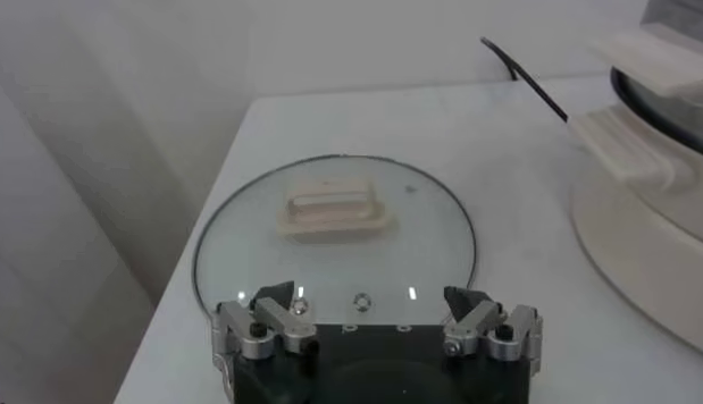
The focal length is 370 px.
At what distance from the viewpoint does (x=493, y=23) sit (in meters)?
0.566

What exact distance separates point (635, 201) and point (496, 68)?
410 mm

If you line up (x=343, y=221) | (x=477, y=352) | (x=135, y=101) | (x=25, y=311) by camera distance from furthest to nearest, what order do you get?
1. (x=135, y=101)
2. (x=25, y=311)
3. (x=343, y=221)
4. (x=477, y=352)

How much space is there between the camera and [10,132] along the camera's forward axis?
48.2 centimetres

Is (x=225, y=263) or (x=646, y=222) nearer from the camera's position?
(x=646, y=222)

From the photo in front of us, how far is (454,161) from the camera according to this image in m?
0.459

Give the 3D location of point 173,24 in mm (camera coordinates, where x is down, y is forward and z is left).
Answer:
(-263, 548, 265)

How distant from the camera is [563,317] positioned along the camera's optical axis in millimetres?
294

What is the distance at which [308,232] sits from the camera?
342 mm

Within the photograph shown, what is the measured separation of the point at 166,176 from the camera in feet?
2.374

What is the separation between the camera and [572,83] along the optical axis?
2.012 feet

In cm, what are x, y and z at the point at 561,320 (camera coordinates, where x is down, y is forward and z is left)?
(9.3, 29.2, -16.5)

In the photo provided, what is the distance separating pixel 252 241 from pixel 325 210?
8.9 centimetres

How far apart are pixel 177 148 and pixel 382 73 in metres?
0.394

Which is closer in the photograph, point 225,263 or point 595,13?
point 225,263

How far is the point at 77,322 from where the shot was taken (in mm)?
559

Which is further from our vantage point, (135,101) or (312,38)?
(135,101)

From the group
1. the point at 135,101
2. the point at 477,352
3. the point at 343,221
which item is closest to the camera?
the point at 477,352

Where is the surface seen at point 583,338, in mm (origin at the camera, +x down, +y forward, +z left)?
(103, 279, -174)

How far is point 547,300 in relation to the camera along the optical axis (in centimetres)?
30.7

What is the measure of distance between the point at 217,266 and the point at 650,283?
35.5cm

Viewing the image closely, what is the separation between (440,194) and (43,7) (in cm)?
61.1

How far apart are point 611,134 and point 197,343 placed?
0.349 m
